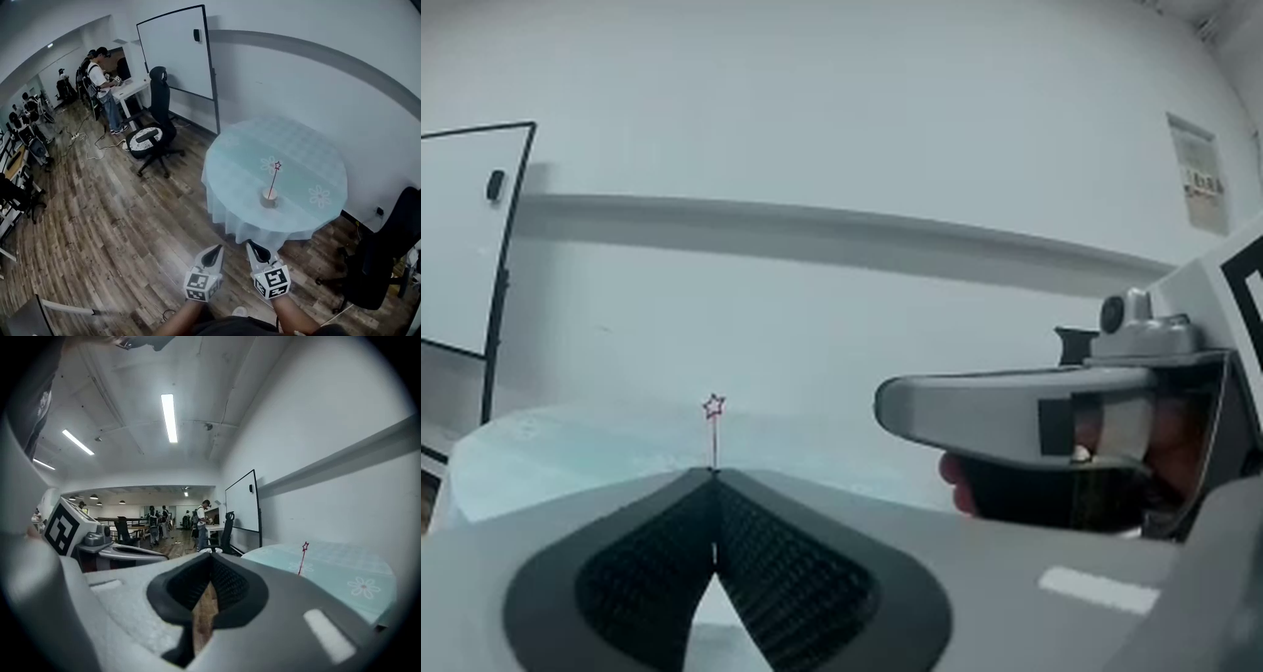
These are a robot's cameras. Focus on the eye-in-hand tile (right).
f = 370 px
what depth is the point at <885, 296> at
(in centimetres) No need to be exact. Depth: 139 cm.
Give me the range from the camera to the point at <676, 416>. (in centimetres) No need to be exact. The depth is 106 cm.
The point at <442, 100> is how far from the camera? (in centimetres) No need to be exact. 88 cm.
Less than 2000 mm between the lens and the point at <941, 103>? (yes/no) Yes
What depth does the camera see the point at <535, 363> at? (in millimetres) 1151 mm from the camera.
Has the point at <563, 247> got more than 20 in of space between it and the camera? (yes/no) Yes
